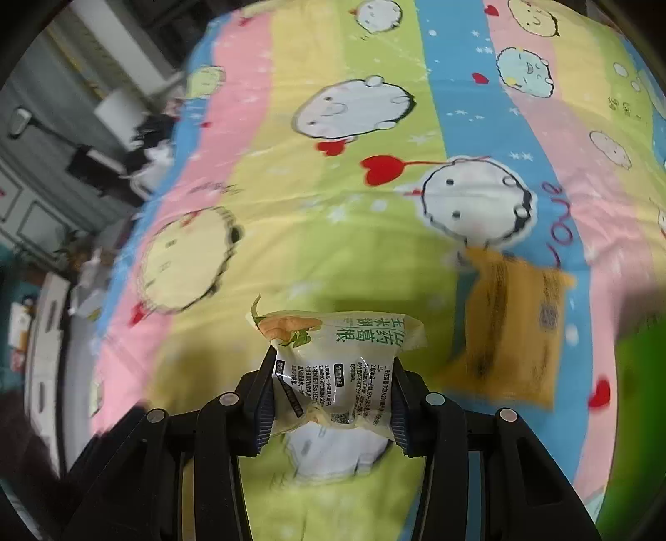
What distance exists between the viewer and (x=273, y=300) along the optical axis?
0.19 metres

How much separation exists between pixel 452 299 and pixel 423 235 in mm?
53

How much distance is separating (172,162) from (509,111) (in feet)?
1.68

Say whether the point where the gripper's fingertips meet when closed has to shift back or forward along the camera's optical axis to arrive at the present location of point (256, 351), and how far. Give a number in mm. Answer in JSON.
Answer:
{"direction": "forward", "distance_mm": 52}

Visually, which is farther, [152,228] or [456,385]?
[152,228]

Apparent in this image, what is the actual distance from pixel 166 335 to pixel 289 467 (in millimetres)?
165

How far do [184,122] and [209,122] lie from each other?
0.165 feet

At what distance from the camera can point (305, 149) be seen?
261 mm

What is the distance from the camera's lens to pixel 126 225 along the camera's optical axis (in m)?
1.16

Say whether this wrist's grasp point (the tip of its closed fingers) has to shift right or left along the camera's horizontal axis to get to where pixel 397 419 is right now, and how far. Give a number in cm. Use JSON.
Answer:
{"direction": "right", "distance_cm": 2.2}

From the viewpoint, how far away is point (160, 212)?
29.3cm

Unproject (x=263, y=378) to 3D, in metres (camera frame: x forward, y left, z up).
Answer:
(0.088, 0.025, -0.035)

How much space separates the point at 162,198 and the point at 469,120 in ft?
1.38

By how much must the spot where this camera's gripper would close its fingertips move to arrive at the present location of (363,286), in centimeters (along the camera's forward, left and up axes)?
(4.8, -2.1, 3.5)

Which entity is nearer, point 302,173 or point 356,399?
point 356,399

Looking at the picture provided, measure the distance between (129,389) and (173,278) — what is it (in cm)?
13.3

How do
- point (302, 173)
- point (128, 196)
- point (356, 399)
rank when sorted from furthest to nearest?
point (128, 196)
point (302, 173)
point (356, 399)

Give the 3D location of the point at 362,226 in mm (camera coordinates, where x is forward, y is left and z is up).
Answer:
(196, -25, 45)

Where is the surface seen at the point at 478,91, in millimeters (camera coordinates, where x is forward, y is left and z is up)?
(233, -203, 265)

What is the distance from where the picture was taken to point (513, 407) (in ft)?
0.37

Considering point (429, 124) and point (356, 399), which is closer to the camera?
point (356, 399)

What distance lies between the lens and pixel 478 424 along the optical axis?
0.207 ft

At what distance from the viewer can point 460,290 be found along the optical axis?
0.16m

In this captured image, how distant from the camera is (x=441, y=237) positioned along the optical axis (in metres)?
0.17

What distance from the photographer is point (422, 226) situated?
0.597 ft

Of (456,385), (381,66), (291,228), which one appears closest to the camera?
(456,385)

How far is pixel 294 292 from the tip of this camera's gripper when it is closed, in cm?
7.5
